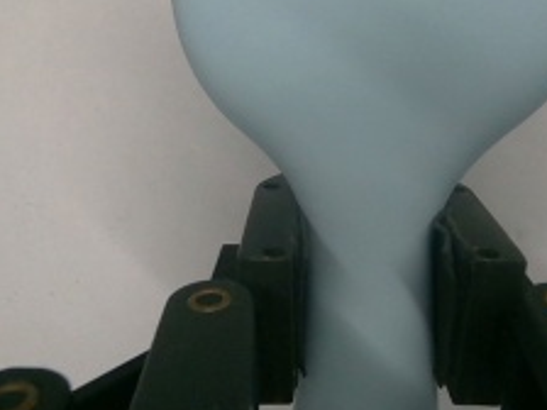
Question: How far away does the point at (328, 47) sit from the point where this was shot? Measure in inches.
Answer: about 3 inches

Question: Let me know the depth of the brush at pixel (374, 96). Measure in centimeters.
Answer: about 7 centimeters

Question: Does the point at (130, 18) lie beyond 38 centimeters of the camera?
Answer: nope

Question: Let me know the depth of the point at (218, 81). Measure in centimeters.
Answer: about 8 centimeters

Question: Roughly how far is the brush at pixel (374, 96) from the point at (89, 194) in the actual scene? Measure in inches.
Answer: about 5 inches

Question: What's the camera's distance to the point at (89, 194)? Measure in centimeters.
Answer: about 17 centimeters

